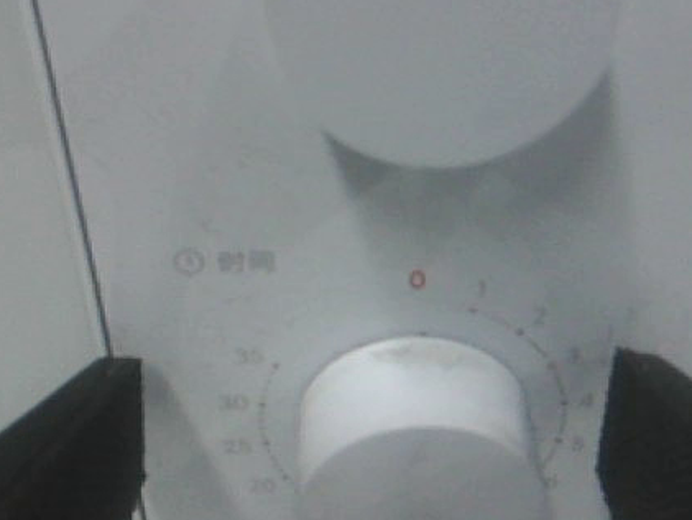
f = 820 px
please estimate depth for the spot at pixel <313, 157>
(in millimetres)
107 mm.
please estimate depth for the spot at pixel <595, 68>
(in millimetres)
83 mm.
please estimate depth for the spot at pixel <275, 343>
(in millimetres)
125 mm.
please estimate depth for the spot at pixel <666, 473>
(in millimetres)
100 mm.
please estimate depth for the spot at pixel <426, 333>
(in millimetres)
124 mm.
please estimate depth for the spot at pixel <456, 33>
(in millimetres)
81 mm.
